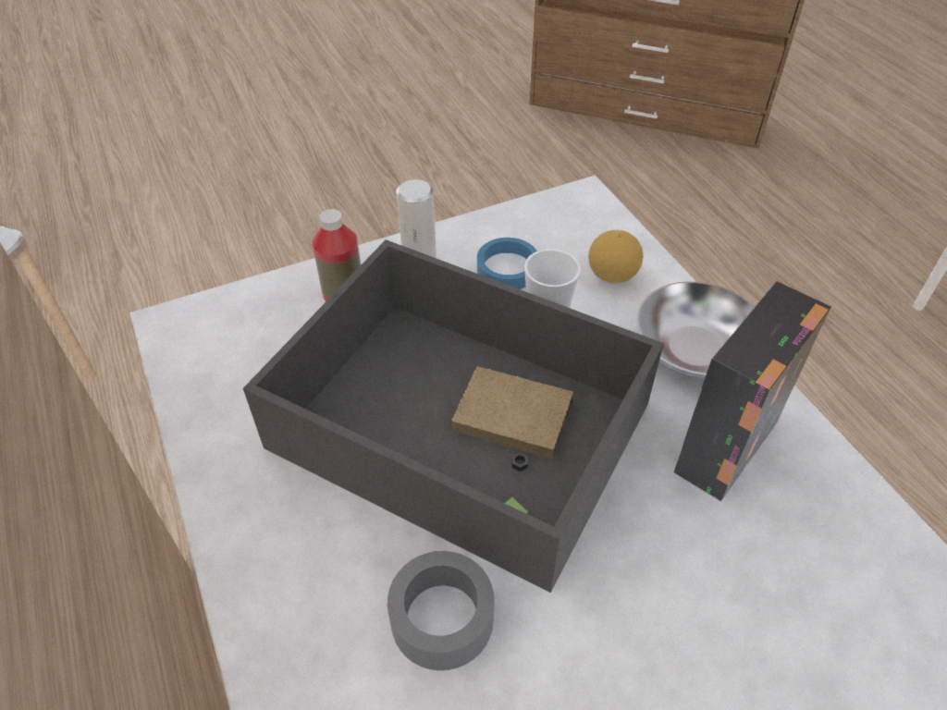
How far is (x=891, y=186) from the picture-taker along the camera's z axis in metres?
2.590

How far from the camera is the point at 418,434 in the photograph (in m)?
1.017

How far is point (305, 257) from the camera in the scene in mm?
2368

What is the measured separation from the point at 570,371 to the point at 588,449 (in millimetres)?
119

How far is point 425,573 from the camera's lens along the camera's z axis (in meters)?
0.852

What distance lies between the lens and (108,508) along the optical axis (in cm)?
110.8

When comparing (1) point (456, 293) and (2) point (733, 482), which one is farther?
(1) point (456, 293)

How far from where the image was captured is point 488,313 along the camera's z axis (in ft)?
3.514

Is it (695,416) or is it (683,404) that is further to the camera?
(683,404)

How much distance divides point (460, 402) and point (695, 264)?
4.968 ft

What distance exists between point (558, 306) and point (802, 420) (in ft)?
1.156

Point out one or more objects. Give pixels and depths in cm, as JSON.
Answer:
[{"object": "bottle", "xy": [335, 251], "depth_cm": 109.7}]

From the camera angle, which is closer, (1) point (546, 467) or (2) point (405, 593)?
(2) point (405, 593)

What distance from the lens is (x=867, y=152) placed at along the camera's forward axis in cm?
271.8

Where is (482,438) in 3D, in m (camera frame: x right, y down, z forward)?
(0.011, 0.106, 1.009)

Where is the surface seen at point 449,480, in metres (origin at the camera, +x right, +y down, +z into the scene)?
(-0.025, 0.131, 0.833)

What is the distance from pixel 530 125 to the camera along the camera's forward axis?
9.293ft

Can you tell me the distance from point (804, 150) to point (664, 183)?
540mm
